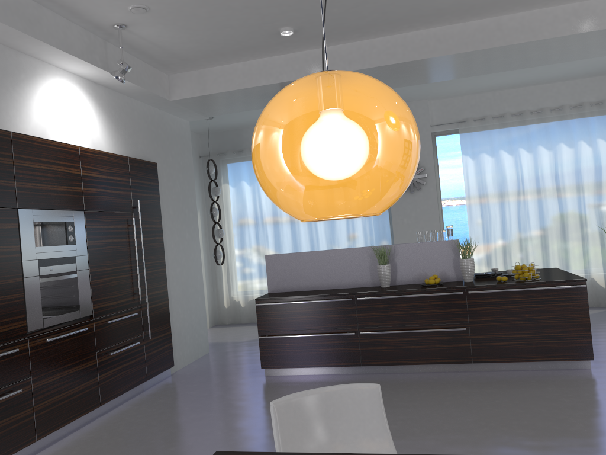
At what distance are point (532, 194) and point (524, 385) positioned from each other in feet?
14.2

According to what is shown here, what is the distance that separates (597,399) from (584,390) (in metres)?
0.23

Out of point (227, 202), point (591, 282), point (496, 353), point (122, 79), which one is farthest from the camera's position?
point (227, 202)

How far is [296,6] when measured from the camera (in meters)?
4.61

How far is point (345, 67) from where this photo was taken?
5640mm

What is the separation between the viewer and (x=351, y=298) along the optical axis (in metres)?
5.45

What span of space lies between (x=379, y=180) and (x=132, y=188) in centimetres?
506

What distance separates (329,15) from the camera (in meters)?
4.87

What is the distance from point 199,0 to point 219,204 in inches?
211

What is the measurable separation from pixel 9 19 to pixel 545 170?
7347 millimetres

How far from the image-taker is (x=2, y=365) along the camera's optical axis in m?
3.79

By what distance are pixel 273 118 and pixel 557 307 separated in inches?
187

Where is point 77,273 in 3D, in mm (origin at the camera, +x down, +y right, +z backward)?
(407, -2001, -4663)

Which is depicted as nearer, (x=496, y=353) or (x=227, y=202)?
(x=496, y=353)

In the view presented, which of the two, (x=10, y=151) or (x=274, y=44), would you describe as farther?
(x=274, y=44)

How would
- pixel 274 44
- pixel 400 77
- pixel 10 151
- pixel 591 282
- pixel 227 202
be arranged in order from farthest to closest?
1. pixel 227 202
2. pixel 591 282
3. pixel 400 77
4. pixel 274 44
5. pixel 10 151

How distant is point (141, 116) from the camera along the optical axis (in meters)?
6.07

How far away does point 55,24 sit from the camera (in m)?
4.32

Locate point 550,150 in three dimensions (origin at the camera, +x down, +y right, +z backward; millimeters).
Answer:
(-1181, 3818, -8090)

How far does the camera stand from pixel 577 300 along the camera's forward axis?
4924 millimetres

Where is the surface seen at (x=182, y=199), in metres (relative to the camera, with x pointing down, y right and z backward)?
(-0.36, -1.58, -6.87)

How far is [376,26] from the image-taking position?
5.23 m

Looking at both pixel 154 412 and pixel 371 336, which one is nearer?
pixel 154 412
